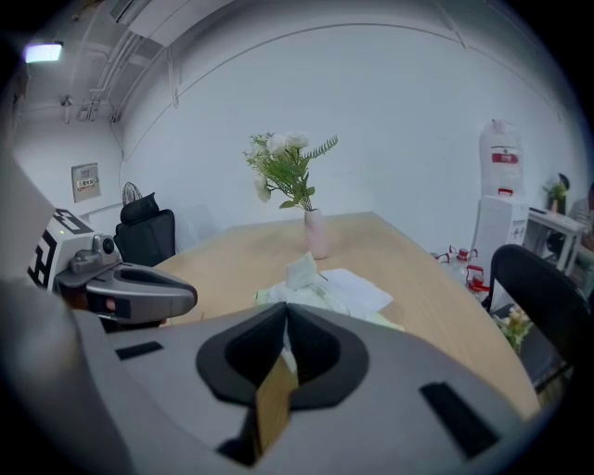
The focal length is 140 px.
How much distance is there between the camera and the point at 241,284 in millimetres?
300

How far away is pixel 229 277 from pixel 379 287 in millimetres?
334

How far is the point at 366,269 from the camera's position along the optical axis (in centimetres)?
27.3

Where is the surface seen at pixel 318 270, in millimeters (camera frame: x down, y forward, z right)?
(76, 307, 60)

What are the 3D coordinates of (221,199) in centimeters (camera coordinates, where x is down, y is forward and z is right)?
(-28.0, 98.5, -53.8)

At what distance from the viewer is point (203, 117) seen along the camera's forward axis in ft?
2.568

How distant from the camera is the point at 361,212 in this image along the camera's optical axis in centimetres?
75.2

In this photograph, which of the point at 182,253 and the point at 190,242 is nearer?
the point at 182,253

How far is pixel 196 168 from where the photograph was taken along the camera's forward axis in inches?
37.20

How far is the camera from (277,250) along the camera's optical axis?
1.510 feet

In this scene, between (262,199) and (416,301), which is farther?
(262,199)

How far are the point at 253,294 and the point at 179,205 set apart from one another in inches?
54.74

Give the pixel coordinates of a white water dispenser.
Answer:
(500, 199)

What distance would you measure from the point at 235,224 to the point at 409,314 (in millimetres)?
1085

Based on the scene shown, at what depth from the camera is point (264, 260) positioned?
401 mm

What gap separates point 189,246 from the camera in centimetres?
126.9

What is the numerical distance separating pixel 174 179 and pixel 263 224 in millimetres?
1043

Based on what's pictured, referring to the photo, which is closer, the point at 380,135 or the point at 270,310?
the point at 270,310
